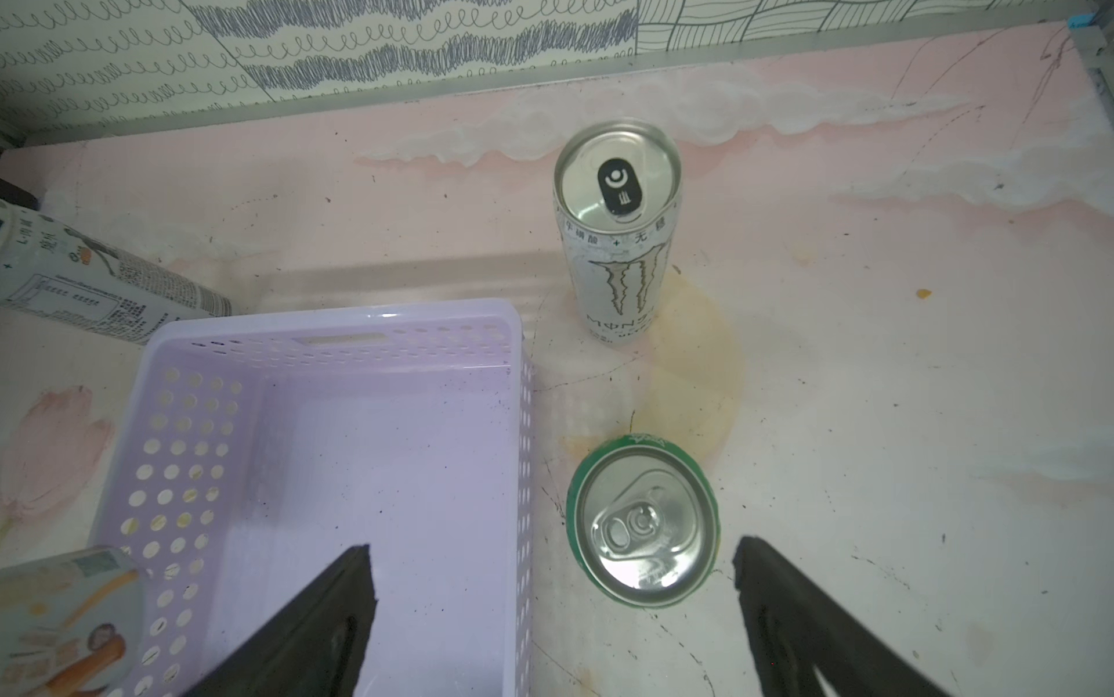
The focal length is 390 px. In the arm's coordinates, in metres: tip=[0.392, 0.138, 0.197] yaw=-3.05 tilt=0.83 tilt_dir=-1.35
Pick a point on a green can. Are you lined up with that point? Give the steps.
Green can: pixel (640, 512)
Going straight down, the gripper lands at: (577, 538)
Gap right in the picture: about 0.026 m
Gap up in the picture: about 0.010 m
Picture right, in the arm's axes = (cos(yaw), sin(yaw)) = (cos(-3.05), sin(-3.05)) = (-0.996, -0.091)
Picture up, in the arm's axes = (-sin(yaw), cos(yaw)) = (0.091, -0.996)
Move = gap right * picture right + gap up * picture up = 0.026 * (-0.996, -0.091) + 0.010 * (0.091, -0.996) = (-0.025, -0.012) m
New position = tip + move = (0.392, 0.138) + (-0.025, -0.012) = (0.367, 0.126) m
Distance to move = sqrt((-0.025)^2 + (-0.012)^2) = 0.028 m
Lined up (within 0.02 m)? 0.028 >= 0.02, so no
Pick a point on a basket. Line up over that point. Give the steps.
Basket: pixel (319, 431)
Going straight down, the gripper lands at: (577, 538)
Gap right in the picture: about -0.214 m
Gap up in the picture: about 0.059 m
Picture right, in the arm's axes = (cos(yaw), sin(yaw)) = (cos(-3.05), sin(-3.05)) = (-0.996, -0.091)
Picture up, in the arm's axes = (-sin(yaw), cos(yaw)) = (0.091, -0.996)
Move = gap right * picture right + gap up * picture up = -0.214 * (-0.996, -0.091) + 0.059 * (0.091, -0.996) = (0.219, -0.039) m
New position = tip + move = (0.392, 0.138) + (0.219, -0.039) = (0.611, 0.099) m
Distance to move = sqrt(0.219^2 + (-0.039)^2) = 0.222 m
Lined up already (within 0.02 m)? 0.222 >= 0.02, so no
